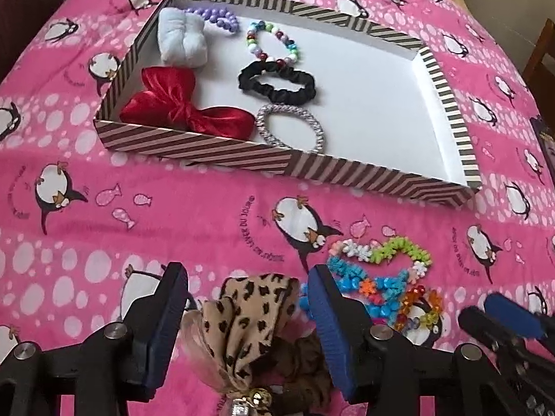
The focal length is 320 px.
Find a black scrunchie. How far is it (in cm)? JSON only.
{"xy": [248, 83], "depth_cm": 27.0}
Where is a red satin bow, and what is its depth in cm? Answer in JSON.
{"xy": [163, 106], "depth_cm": 23.6}
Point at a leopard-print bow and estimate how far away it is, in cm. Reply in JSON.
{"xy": [225, 340], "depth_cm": 15.8}
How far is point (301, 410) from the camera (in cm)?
16.3
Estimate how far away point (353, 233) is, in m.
0.232
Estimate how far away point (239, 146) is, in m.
0.216
